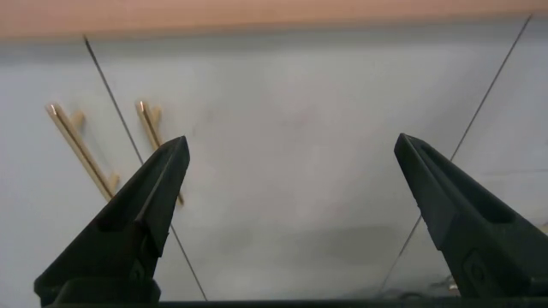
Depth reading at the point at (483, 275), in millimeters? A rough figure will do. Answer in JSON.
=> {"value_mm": 78}
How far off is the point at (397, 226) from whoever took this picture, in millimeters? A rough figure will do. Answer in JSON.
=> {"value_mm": 514}
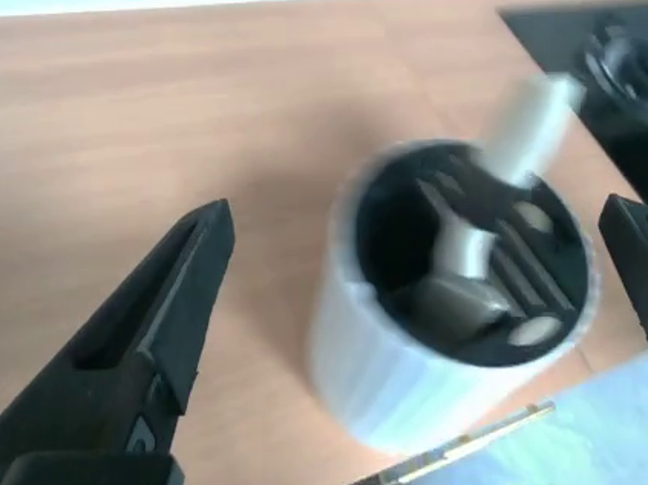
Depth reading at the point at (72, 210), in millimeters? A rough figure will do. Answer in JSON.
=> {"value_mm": 474}
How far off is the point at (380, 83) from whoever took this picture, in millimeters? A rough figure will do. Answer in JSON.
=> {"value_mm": 625}
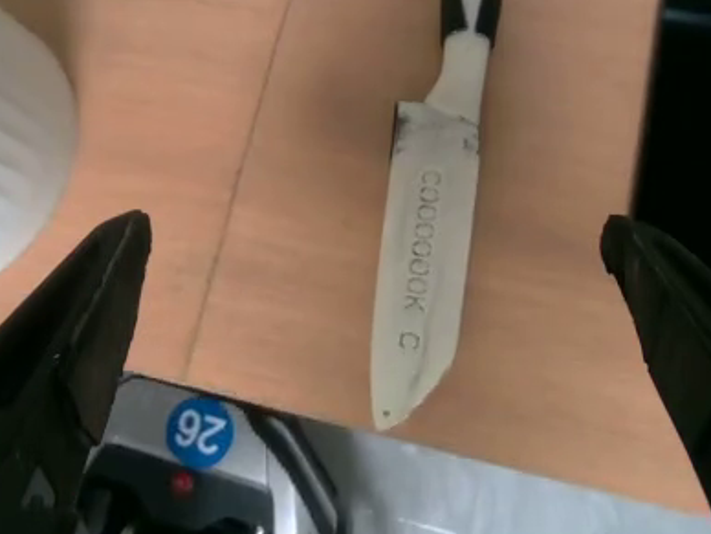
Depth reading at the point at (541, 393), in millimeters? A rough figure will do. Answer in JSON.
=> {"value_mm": 306}
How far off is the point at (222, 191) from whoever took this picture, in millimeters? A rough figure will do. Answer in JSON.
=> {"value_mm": 335}
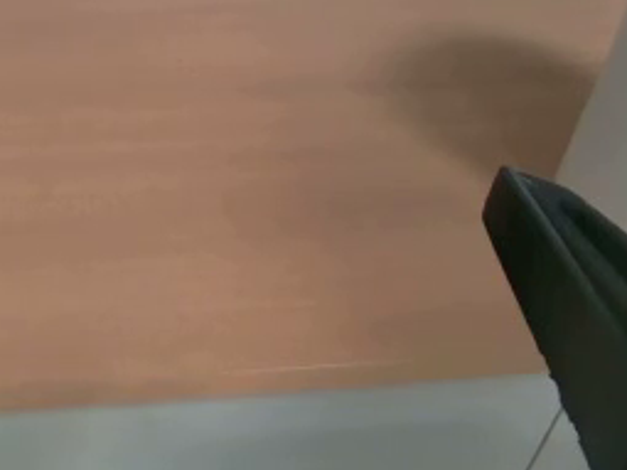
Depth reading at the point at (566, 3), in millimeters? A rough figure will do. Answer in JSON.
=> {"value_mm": 752}
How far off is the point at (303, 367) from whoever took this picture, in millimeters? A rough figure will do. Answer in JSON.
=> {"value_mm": 407}
